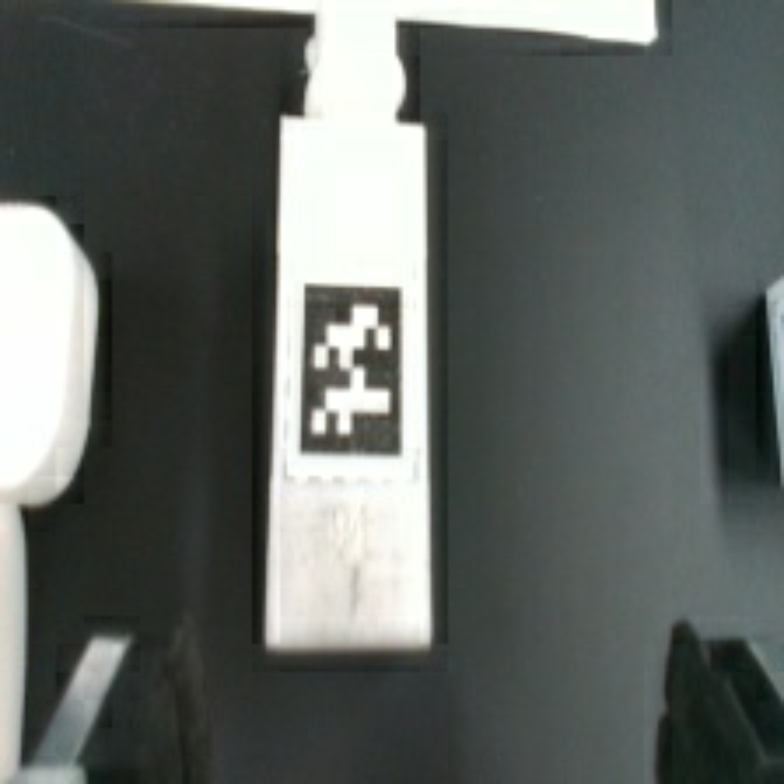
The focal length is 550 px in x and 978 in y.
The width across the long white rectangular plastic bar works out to 3.1 centimeters.
